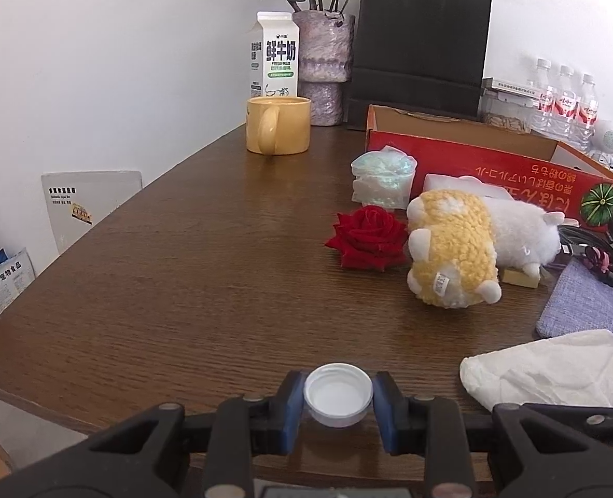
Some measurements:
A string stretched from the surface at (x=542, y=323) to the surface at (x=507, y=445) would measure 18.0 cm.
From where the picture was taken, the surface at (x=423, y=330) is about 22.0 cm away.
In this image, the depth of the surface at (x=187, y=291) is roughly 24.9 cm.
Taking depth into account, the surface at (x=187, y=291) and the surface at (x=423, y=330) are 15.4 cm apart.
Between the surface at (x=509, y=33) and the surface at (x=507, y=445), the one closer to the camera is the surface at (x=507, y=445).
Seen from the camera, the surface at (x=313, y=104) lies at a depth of 74.4 cm.
